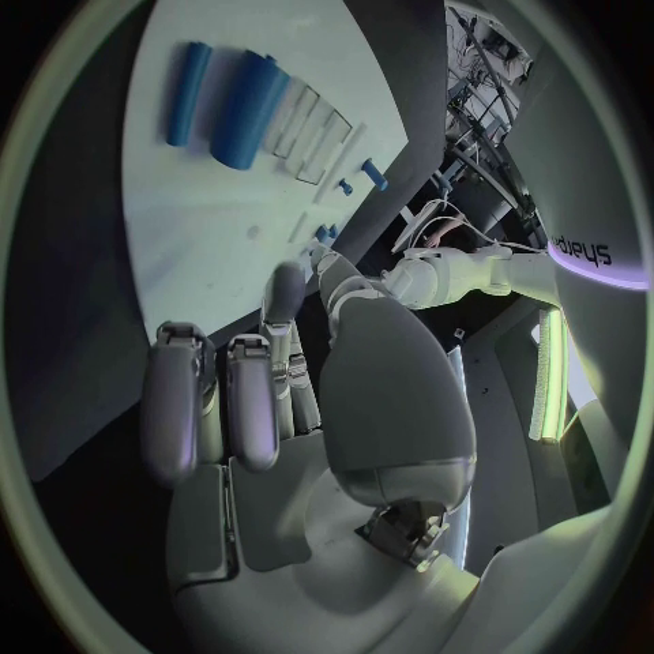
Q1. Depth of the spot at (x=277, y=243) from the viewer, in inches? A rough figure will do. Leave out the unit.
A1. 10

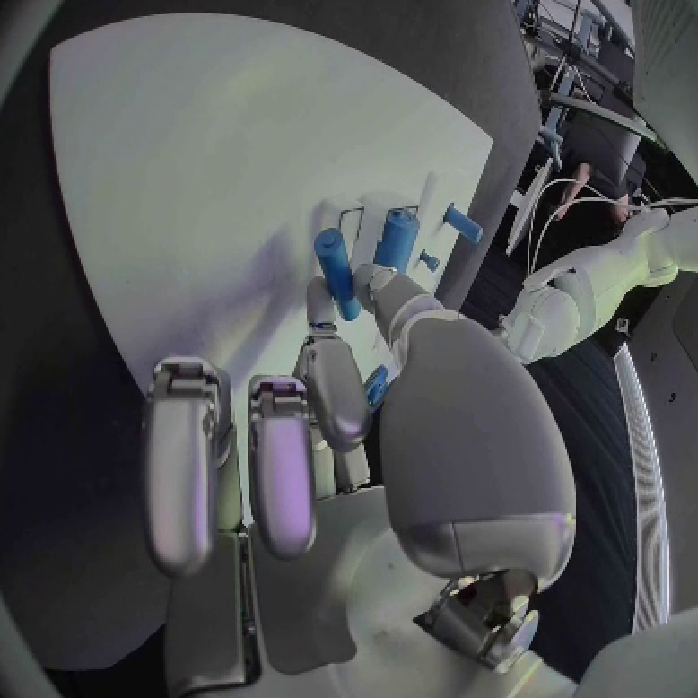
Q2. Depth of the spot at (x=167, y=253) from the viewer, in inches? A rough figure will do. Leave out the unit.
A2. 3

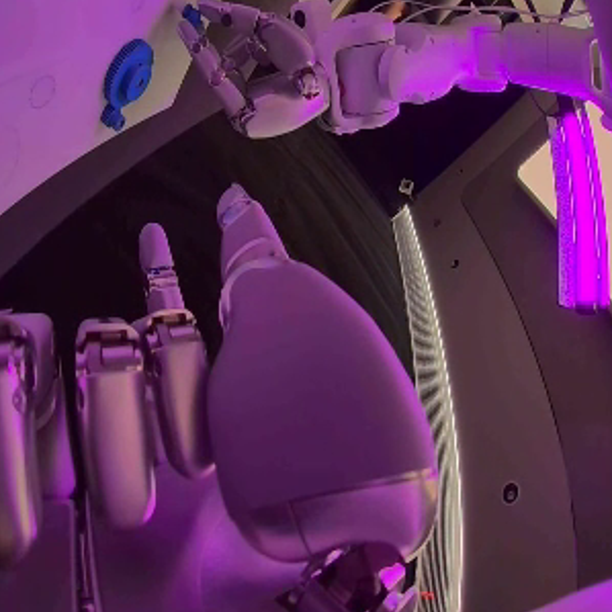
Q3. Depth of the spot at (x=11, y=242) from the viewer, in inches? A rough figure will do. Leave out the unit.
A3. 6

